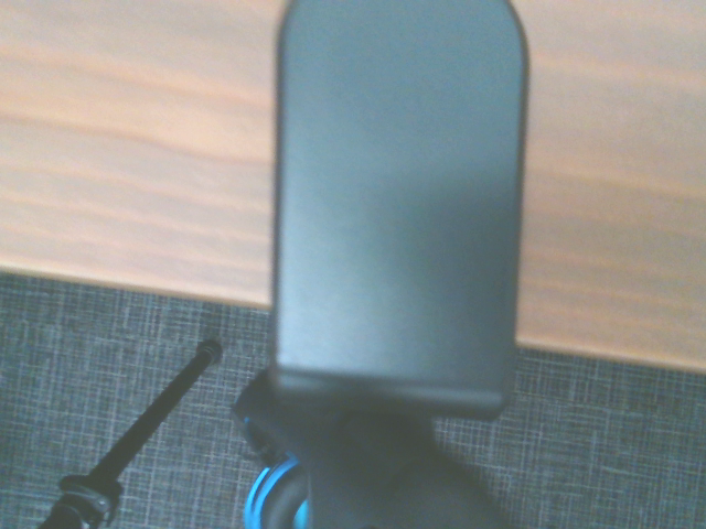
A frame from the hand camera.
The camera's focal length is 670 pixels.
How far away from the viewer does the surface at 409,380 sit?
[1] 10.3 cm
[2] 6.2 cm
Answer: 1
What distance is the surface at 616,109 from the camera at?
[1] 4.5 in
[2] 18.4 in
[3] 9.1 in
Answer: 1
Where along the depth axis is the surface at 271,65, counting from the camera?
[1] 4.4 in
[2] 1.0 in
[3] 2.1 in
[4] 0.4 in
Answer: 1
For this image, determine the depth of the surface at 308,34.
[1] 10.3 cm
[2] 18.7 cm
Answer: 1
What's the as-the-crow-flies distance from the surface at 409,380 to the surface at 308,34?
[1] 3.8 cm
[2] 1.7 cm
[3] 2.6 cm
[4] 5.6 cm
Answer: 4
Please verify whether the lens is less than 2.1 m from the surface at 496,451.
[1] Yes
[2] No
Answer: 1
